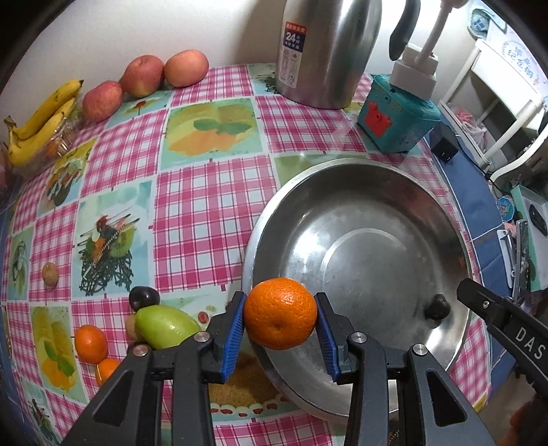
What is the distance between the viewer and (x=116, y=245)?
0.163 m

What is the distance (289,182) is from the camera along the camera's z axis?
0.162 metres

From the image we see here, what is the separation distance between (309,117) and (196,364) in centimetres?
27.8

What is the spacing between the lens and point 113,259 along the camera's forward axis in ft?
0.520

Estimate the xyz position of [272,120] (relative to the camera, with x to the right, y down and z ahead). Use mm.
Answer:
(-6, -148, 227)

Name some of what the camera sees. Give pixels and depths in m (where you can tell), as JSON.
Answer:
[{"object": "dark plum", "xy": [144, 297], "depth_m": 0.132}, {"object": "large steel basin", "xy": [376, 192], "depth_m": 0.196}, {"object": "teal box", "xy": [397, 117], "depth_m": 0.176}, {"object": "small brown fruit", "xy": [50, 273]}, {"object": "orange tangerine", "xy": [280, 314], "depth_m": 0.094}, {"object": "steel thermos", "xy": [325, 51]}]

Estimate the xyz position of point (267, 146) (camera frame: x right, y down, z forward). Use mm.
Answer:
(-11, -103, 212)

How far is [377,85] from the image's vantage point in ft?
0.565

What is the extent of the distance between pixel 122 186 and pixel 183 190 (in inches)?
3.26

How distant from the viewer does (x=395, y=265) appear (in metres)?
0.184

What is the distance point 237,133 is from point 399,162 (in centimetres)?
21.0

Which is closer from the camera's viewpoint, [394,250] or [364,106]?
[394,250]

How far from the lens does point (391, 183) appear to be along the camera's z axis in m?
0.188

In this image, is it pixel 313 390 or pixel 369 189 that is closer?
pixel 313 390

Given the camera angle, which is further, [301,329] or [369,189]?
[369,189]

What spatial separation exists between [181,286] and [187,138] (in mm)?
164

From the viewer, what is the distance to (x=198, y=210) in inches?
7.17

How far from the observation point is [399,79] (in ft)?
0.466
